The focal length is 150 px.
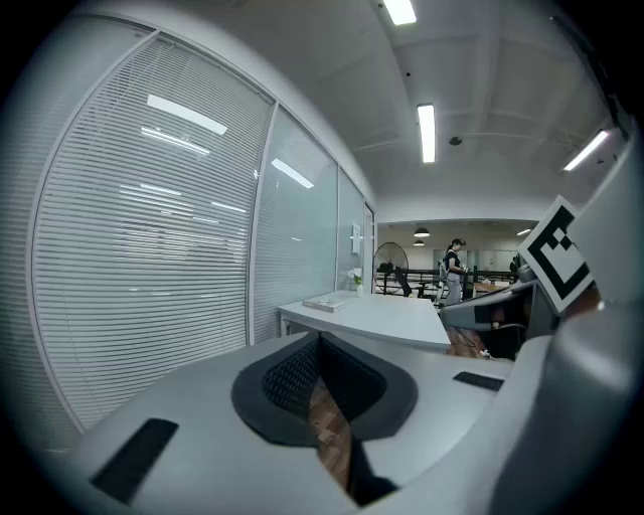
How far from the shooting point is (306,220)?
126.7cm

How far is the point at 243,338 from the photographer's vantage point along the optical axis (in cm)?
79.9

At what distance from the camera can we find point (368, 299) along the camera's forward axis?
50.71 inches

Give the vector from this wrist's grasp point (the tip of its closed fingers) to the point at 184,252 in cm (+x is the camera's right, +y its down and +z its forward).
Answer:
(-62.2, -8.5, 45.2)

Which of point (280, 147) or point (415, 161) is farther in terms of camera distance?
point (415, 161)

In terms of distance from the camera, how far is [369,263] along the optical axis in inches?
121.15

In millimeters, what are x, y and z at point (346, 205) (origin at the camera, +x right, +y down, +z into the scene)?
(379, -734, 1957)

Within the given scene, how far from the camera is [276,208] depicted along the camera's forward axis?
998 mm

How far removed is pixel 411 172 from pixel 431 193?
68.9 centimetres

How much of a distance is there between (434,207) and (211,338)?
4.03 m

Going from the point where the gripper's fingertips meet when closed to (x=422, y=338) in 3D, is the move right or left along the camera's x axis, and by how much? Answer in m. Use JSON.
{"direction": "right", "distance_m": 0.422}

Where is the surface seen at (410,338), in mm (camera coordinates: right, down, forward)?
(380, 327, 531)

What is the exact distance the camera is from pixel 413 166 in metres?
2.85

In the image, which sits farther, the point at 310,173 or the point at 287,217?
the point at 310,173

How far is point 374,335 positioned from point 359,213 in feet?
7.04

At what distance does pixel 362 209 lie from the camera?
2.56m

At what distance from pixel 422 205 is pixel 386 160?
129.6 centimetres

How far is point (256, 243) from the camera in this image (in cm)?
88.1

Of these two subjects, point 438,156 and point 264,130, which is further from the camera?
point 438,156

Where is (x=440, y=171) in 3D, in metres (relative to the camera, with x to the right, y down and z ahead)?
(2.713, -1.977, 2.552)

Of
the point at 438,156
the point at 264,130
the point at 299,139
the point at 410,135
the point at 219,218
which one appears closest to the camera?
the point at 219,218

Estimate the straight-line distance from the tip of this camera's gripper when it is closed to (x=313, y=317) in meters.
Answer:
0.77

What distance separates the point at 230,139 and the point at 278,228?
0.65 metres

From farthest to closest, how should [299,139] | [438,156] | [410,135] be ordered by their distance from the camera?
[438,156]
[410,135]
[299,139]

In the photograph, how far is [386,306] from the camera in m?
1.06

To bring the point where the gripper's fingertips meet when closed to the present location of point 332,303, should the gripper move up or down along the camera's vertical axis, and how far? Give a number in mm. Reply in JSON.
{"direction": "down", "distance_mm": 244}

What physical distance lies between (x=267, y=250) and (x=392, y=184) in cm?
354.1
